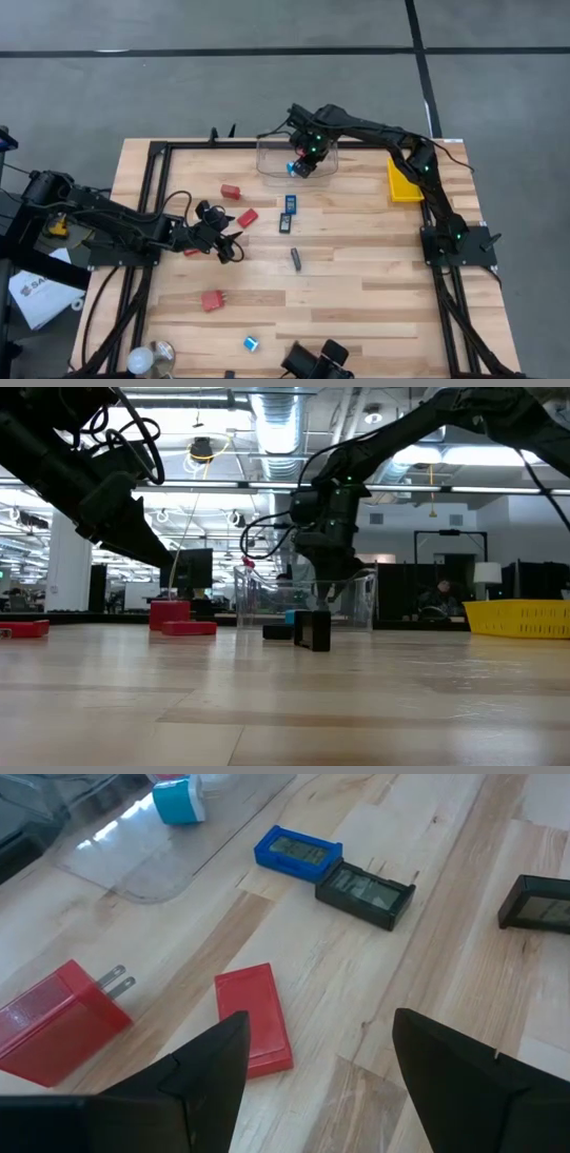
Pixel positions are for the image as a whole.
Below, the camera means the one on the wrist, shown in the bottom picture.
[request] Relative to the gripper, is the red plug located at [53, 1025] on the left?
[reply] yes
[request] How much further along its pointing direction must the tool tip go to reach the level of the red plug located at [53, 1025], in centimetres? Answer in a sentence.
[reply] Along the tool axis, the red plug located at [53, 1025] sits beyond the tool tip by 5.2 centimetres.
